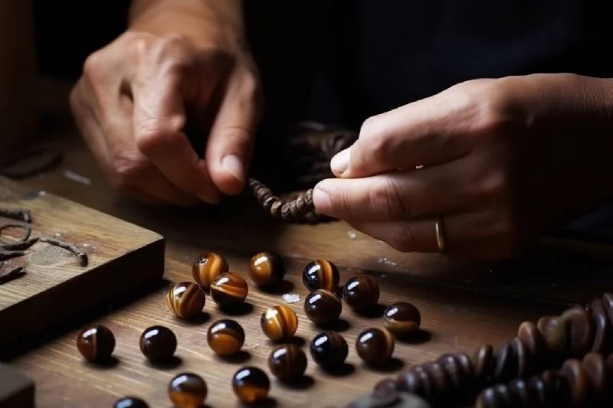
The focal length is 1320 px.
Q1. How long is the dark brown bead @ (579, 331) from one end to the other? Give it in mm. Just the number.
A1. 23

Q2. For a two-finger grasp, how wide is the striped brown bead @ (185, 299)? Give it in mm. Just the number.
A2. 18

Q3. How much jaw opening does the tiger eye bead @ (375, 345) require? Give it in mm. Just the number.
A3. 18

